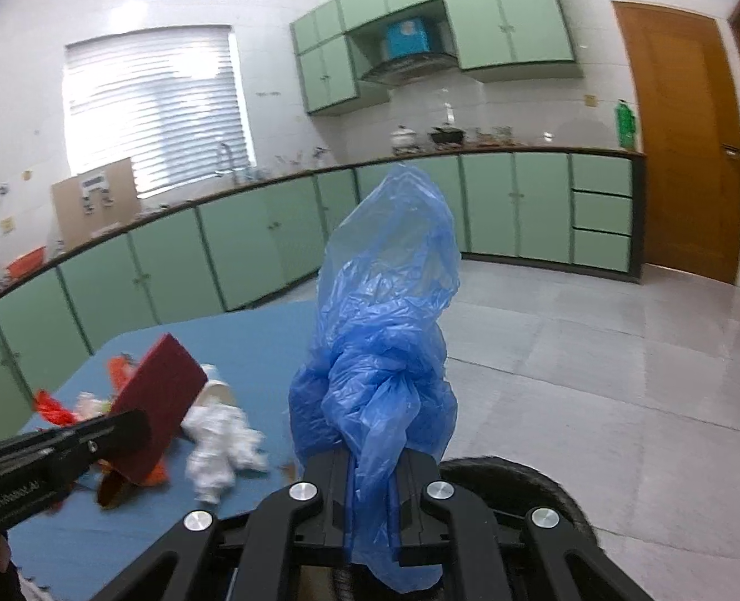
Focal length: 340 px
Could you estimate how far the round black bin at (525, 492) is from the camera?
15.7 in
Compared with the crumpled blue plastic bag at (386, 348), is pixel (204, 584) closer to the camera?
yes
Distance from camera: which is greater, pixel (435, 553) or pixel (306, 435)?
pixel (306, 435)
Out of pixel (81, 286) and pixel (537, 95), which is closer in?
pixel (81, 286)
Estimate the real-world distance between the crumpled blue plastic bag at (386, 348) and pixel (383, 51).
134.2 in
